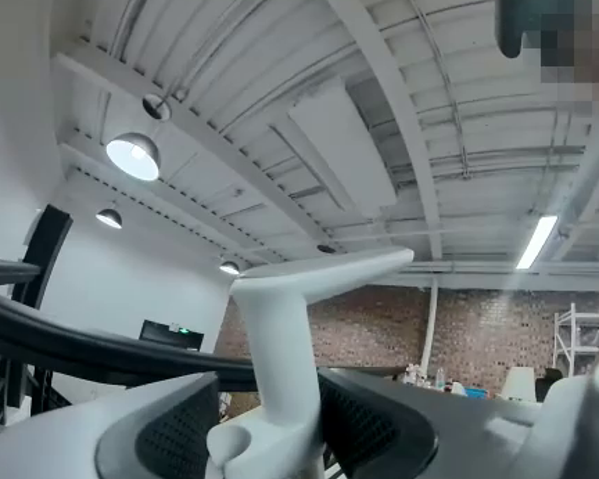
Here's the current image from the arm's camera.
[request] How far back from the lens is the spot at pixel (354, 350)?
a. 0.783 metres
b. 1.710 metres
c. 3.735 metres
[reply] c
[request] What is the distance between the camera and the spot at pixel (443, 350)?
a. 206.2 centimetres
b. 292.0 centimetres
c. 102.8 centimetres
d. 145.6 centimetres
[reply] b
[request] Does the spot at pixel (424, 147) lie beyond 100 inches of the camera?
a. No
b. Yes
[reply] a
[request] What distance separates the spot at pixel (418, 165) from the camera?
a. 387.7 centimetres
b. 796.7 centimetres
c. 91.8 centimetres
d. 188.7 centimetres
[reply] d
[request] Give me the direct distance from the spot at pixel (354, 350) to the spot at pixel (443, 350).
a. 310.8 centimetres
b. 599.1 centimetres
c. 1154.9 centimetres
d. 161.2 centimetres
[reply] d
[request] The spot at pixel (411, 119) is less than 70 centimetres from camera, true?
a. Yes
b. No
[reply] b
